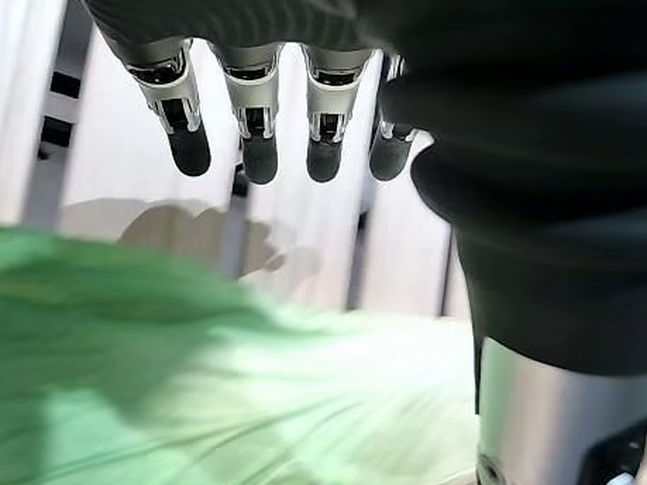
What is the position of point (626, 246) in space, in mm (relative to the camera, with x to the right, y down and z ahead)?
(34, 1, 53)

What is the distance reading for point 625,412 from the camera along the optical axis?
0.065 meters

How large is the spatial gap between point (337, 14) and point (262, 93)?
0.236ft

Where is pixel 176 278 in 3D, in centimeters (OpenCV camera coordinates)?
(-6.0, 1.5, 17.4)

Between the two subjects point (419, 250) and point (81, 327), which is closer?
point (81, 327)

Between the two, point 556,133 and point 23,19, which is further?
point 23,19

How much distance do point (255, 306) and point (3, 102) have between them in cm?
11.8

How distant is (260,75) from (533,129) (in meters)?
0.098

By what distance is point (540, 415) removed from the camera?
7.0 cm

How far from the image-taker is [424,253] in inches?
9.65

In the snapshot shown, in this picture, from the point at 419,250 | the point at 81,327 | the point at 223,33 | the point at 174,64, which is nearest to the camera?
the point at 223,33

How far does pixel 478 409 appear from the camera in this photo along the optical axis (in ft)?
0.293

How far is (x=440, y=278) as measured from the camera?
0.251m

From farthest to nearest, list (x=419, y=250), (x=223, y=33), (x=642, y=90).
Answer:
(x=419, y=250) → (x=223, y=33) → (x=642, y=90)

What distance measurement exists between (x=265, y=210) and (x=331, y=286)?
0.049 metres

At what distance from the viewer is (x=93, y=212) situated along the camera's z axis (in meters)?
0.155

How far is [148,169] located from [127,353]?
70 millimetres

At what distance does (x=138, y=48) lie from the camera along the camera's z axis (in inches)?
3.95

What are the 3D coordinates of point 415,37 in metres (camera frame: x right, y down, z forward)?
(0.011, -0.026, 0.058)

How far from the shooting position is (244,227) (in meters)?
0.188

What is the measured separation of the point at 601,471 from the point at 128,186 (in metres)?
0.159

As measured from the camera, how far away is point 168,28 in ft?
0.282

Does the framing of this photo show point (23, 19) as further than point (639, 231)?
Yes
